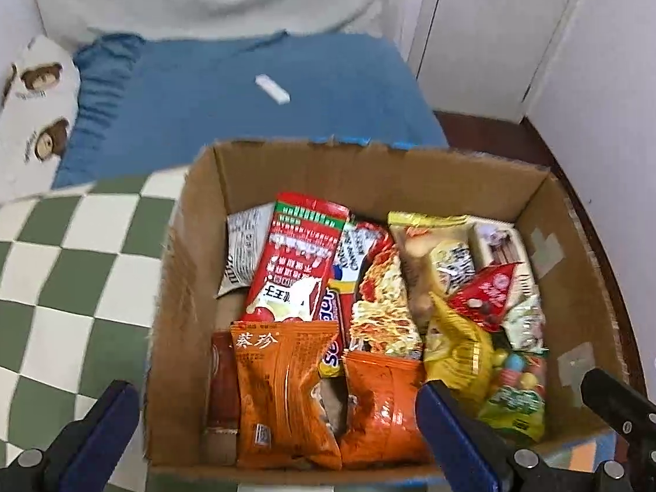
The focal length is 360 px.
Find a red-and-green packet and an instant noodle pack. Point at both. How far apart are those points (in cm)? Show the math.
Red-and-green packet: at (296, 257), depth: about 27.7 cm
Instant noodle pack: at (381, 298), depth: about 27.8 cm
Offset across the image: about 7.6 cm
Depth offset = 27.8 - 27.7 = 0.1 cm
Total distance = sqrt(offset across the image^2 + depth offset^2) = sqrt(7.6^2 + 0.1^2) = 7.6 cm
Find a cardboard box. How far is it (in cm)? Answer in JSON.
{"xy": [186, 293], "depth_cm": 24.9}
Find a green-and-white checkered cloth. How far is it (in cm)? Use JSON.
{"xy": [40, 304], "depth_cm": 31.3}
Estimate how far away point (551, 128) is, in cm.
150.0
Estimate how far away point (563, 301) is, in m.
0.250
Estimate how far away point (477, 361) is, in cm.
22.5
